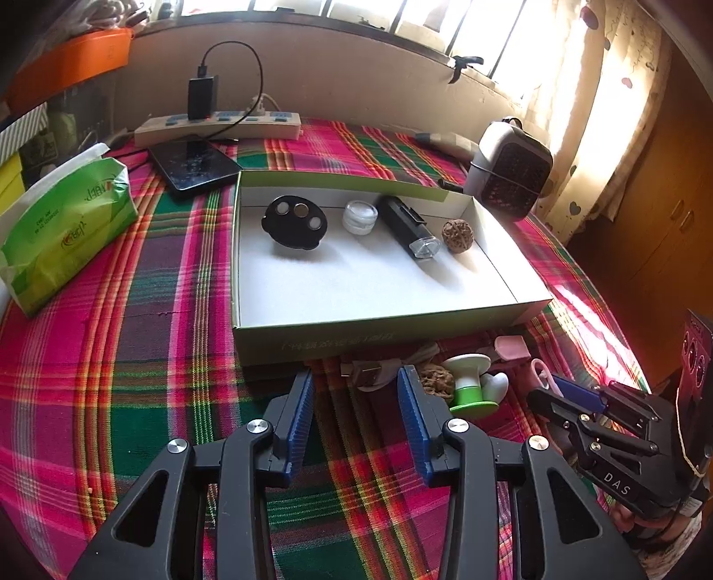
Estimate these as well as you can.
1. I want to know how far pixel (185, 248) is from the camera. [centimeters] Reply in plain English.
In camera coordinates, pixel (185, 248) has a depth of 17.0 cm.
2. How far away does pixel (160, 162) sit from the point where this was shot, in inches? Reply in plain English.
Pixel (160, 162) has a depth from the camera of 8.5 in.
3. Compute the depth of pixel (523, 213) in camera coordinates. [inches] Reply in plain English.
In this image, the depth of pixel (523, 213) is roughly 13.0 in.
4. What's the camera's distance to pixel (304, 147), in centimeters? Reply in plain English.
The camera is separated from pixel (304, 147) by 32.6 cm.
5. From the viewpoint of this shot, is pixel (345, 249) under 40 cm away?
Yes
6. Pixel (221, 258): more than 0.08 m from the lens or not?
Yes
